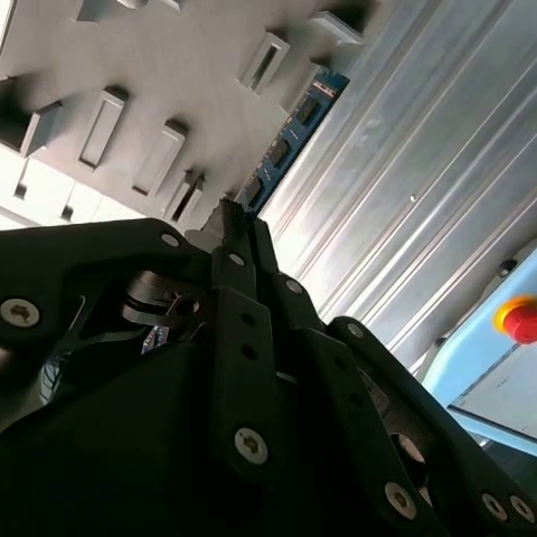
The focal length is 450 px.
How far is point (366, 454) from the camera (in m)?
0.074
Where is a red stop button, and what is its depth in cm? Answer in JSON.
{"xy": [524, 320], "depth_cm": 33.1}
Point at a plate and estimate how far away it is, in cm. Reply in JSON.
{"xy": [131, 57], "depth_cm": 29.6}
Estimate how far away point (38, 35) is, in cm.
29.0
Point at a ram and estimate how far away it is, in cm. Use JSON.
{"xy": [298, 118], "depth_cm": 15.7}
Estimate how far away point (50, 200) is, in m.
0.355
